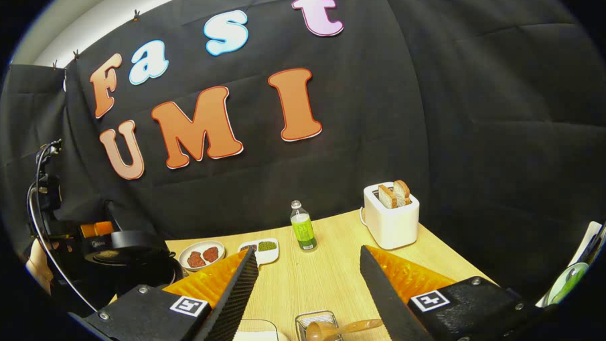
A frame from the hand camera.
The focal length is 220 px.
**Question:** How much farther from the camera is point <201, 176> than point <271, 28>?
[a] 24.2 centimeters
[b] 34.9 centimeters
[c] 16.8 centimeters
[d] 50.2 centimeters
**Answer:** [c]

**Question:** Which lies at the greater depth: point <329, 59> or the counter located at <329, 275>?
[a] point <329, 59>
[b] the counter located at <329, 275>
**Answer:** [a]

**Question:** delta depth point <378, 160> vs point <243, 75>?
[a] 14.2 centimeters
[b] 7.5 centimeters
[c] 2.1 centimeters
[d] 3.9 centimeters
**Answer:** [a]

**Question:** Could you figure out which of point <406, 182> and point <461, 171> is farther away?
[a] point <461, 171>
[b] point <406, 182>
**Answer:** [b]

